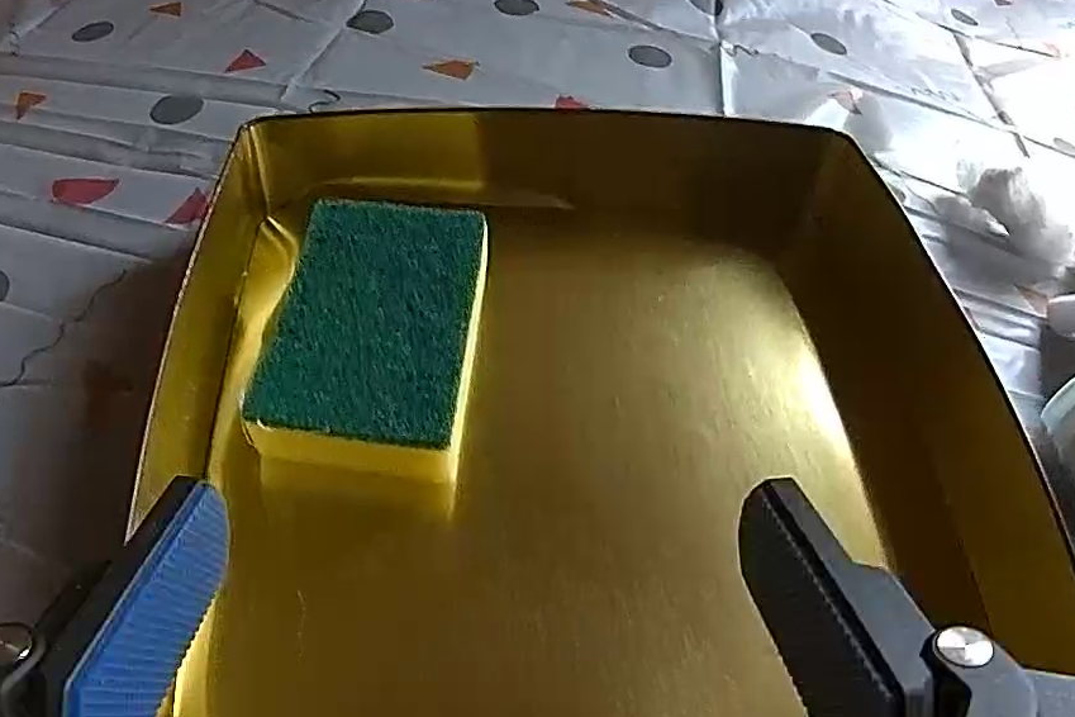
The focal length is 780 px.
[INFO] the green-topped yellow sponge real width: 0.069m.
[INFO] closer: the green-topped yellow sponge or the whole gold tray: The whole gold tray.
